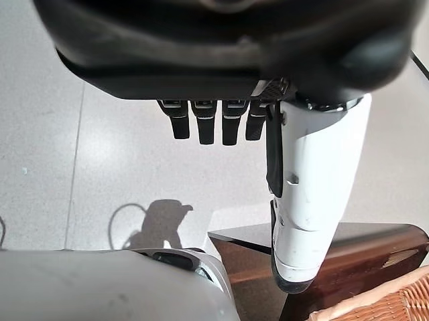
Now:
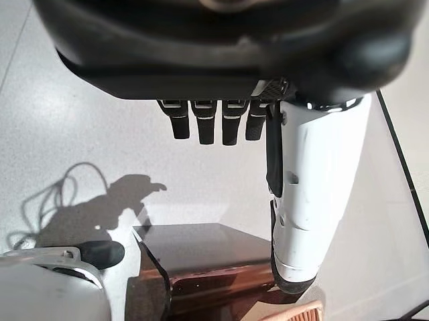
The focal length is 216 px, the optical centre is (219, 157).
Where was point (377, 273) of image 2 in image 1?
out of view
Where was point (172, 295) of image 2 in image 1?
hidden
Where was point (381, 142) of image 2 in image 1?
out of view
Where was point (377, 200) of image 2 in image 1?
out of view
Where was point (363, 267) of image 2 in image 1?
out of view
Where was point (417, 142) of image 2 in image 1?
out of view
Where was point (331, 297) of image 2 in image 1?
out of view
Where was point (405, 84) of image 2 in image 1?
out of view
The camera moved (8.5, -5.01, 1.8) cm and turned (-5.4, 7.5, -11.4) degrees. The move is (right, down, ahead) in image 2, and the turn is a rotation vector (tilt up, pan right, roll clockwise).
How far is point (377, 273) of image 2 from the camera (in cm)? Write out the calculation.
Match in image 1: out of view, so can't triangulate
Depth ≈ 91.3 cm
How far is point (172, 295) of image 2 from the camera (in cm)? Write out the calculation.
Match in image 1: hidden, so can't triangulate
Depth ≈ 26.1 cm
